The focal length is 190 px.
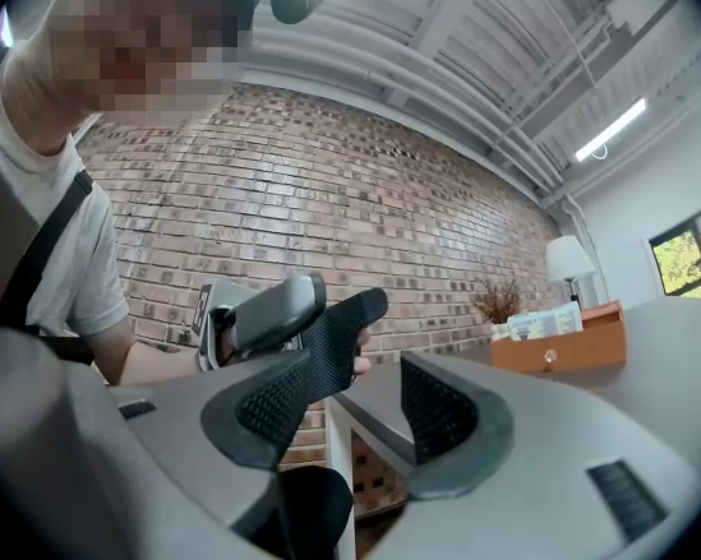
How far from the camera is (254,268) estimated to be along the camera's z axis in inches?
23.38

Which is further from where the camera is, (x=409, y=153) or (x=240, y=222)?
(x=409, y=153)

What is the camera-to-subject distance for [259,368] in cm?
8.6

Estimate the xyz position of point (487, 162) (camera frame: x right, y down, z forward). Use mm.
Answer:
(1563, -1304, 1670)

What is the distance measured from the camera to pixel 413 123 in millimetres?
1280

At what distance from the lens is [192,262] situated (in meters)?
0.526

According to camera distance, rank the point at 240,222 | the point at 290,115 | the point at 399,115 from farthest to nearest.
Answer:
the point at 399,115 > the point at 290,115 > the point at 240,222

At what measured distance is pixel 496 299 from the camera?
0.698 metres

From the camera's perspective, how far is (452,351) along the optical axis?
781 mm

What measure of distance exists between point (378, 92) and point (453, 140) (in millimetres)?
892

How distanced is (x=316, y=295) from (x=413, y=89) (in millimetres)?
1835

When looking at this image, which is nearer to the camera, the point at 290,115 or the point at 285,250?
the point at 285,250

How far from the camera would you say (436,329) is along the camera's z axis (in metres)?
0.775

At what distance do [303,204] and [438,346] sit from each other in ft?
2.640

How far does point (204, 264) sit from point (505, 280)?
1.588m

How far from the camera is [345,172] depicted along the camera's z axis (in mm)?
837

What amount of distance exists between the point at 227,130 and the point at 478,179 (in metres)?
1.908

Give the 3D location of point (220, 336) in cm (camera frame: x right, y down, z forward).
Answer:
(-11.7, 5.3, 15.4)

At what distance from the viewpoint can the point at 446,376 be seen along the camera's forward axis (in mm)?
77

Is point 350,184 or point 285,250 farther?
point 350,184

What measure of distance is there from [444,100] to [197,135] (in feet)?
6.157

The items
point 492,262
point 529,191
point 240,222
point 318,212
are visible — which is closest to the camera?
point 240,222

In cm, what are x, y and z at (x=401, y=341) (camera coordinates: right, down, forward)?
(19.1, 23.4, 70.7)
